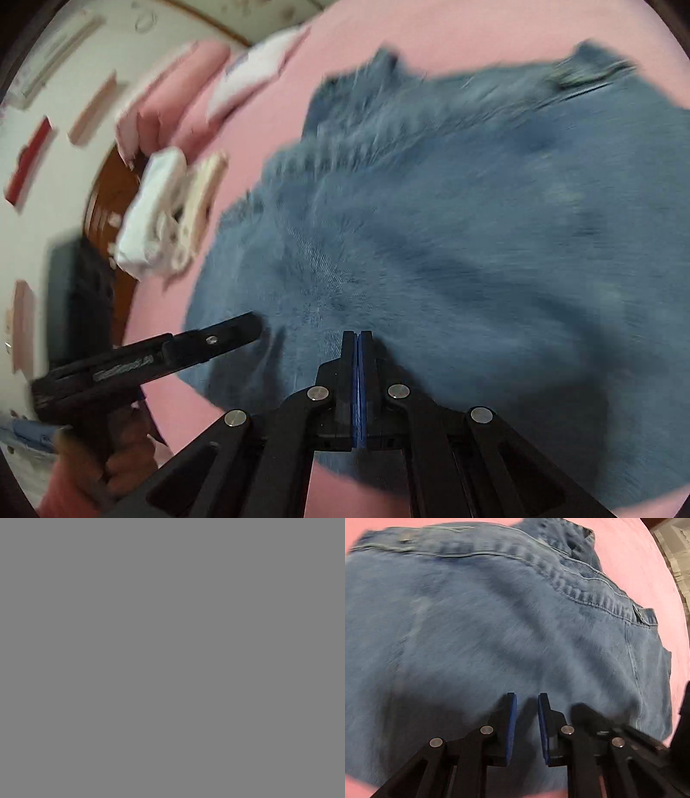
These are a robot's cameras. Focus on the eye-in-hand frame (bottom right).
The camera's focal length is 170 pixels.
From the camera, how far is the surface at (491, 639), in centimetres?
The depth is 13.3 centimetres.

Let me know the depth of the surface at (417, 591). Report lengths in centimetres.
The camera is 12.4 centimetres from the surface at (417, 591).

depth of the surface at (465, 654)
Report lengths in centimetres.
About 12.7 centimetres from the camera.

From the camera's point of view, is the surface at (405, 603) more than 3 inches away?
yes

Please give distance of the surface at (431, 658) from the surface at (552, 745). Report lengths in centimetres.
It comes to 10.6 centimetres.

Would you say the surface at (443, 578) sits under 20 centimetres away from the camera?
yes

